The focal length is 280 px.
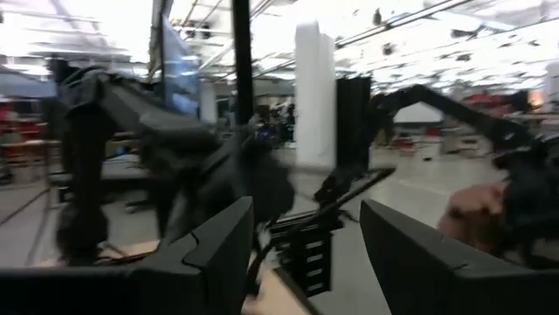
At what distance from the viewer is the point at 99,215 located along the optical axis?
52.2cm

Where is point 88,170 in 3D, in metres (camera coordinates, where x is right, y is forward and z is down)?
(-0.314, 0.455, 0.016)

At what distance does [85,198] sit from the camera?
1.573 ft

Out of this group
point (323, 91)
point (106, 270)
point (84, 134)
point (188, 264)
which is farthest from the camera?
point (323, 91)

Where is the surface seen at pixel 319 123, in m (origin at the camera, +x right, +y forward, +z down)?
(0.483, 3.687, -0.474)

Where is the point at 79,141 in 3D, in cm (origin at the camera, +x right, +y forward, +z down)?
(-30.9, 42.6, -2.9)

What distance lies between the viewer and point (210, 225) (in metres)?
0.079

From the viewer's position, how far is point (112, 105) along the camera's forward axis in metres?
0.380

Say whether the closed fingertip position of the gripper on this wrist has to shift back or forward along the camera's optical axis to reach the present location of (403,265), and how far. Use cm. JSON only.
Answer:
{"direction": "back", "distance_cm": 3.3}

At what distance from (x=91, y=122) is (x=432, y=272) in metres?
0.490

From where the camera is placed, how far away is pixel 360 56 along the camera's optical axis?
15.690 ft

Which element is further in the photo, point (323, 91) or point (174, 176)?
point (323, 91)

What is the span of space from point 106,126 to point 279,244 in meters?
0.491

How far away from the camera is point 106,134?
0.440 meters

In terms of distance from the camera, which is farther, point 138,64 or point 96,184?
point 138,64

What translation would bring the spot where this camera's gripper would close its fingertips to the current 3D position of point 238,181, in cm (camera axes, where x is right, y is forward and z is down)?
(-4.9, 14.7, 0.0)

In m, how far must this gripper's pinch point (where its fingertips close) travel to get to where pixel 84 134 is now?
0.448

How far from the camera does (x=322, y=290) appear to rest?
0.791 meters

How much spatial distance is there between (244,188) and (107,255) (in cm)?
56.0

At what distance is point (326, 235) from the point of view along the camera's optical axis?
0.791 metres

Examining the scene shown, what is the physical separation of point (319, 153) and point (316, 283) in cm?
301.6

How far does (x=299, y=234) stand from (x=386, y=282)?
27.34 inches

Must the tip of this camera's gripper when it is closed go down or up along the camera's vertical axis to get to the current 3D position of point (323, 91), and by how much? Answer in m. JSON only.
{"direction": "up", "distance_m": 0.904}

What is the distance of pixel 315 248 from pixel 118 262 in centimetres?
48.4

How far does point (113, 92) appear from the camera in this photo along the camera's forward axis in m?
0.387

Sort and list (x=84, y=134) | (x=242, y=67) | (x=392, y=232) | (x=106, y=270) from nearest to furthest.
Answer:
(x=106, y=270) → (x=392, y=232) → (x=84, y=134) → (x=242, y=67)

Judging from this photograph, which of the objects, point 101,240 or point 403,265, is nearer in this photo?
point 403,265
